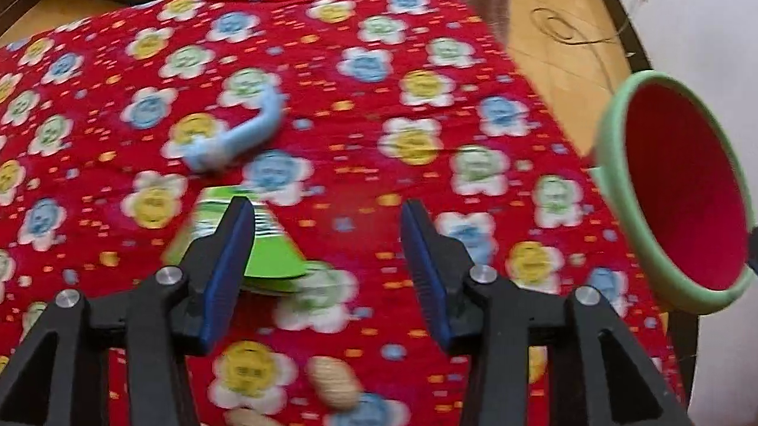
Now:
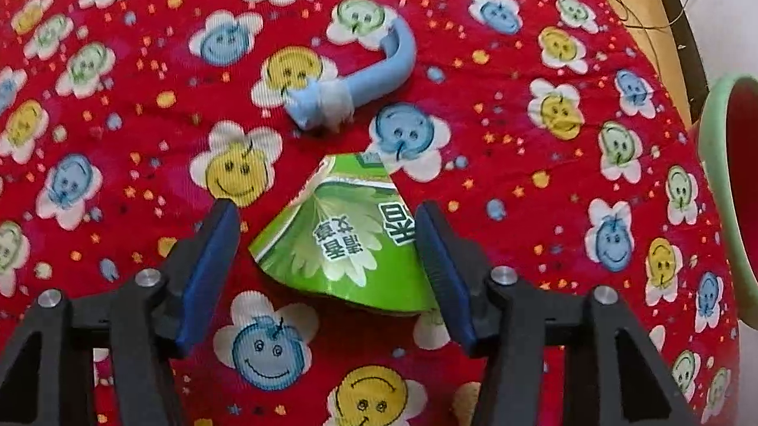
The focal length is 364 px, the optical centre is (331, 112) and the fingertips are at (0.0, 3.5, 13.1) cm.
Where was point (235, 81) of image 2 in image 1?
[154, 140]
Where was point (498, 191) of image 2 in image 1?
[348, 211]
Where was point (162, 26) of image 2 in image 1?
[104, 99]
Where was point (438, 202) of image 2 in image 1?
[295, 220]
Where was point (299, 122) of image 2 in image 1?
[192, 168]
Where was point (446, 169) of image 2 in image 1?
[304, 196]
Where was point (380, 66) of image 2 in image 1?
[251, 123]
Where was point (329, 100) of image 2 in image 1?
[212, 151]
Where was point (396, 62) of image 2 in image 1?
[264, 119]
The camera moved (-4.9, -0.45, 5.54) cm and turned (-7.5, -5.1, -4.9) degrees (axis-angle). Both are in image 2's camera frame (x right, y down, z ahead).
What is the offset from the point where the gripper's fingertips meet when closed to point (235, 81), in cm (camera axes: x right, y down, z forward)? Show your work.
Match in image 1: (154, 140)
Lens distortion: too large to triangulate
Depth: about 16.9 cm
Right of the camera: about -4.6 cm
Down from the camera: about -1.5 cm
From the fingertips = (right, down, depth) - fingertips = (-4.6, -1.5, 16.9) - (0.0, 3.5, 13.1) = (-4.6, -5.0, 3.8) cm
Between the fingers? no
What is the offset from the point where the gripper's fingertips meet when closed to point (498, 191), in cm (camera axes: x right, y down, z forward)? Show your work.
Match in image 1: (348, 211)
Lens distortion: too large to triangulate
Depth: about 14.3 cm
Right of the camera: about 7.2 cm
Down from the camera: about 3.4 cm
From the fingertips = (right, down, depth) - fingertips = (7.2, 3.4, 14.3) - (0.0, 3.5, 13.1) = (7.2, -0.1, 1.2) cm
Between the fingers? no
